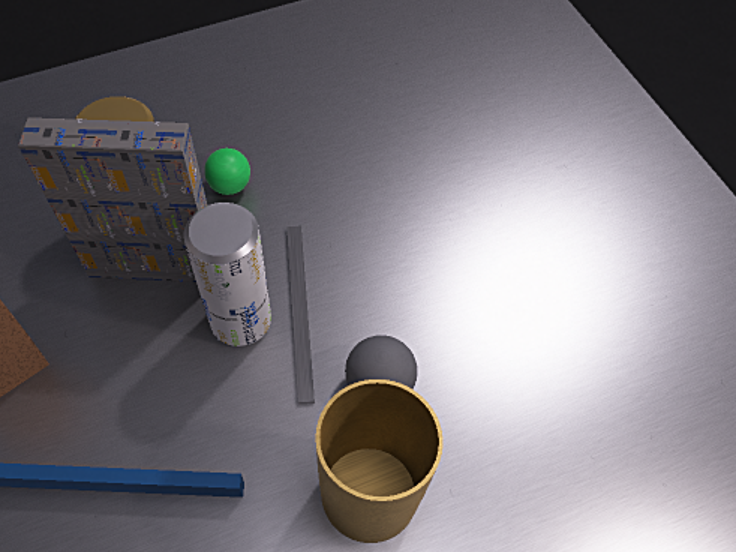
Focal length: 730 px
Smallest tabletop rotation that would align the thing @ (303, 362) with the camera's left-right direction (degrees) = 84°
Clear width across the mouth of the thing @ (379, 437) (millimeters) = 72 mm
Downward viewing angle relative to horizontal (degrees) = 58°
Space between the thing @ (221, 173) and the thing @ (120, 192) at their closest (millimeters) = 62 mm
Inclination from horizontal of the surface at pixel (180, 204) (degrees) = 90°
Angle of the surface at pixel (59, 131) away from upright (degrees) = 90°
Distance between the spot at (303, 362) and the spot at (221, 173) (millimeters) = 193 mm
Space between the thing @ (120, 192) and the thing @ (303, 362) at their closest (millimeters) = 62 mm
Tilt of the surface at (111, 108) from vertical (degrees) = 90°
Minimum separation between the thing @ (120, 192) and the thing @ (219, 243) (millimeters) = 18 mm
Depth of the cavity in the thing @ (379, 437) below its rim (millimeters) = 122 mm
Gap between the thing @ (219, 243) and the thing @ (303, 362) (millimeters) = 18 mm
